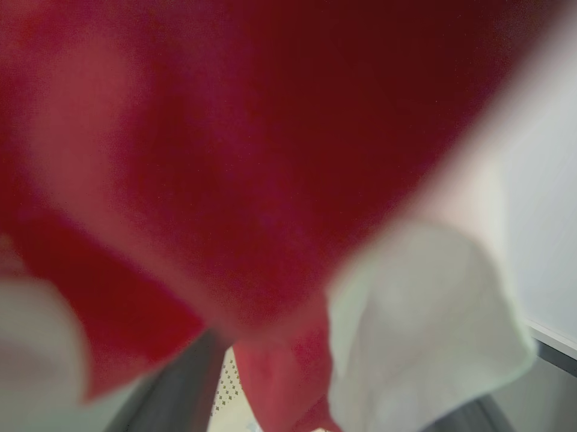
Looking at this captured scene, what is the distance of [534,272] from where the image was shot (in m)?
0.460

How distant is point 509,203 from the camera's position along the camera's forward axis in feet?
1.473

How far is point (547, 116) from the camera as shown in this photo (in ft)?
1.205

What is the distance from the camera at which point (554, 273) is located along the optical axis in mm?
435

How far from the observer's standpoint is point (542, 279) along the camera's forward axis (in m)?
0.453

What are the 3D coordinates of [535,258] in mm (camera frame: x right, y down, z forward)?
(421, 71, 450)

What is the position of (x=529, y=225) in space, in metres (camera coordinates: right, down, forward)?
(0.396, 0.014, 0.439)

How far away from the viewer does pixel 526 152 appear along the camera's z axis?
0.403m

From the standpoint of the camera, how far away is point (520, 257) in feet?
1.537

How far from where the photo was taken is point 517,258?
47.3 cm

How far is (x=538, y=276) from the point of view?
456 millimetres

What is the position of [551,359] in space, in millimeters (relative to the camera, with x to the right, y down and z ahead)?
(502, 273, 478)
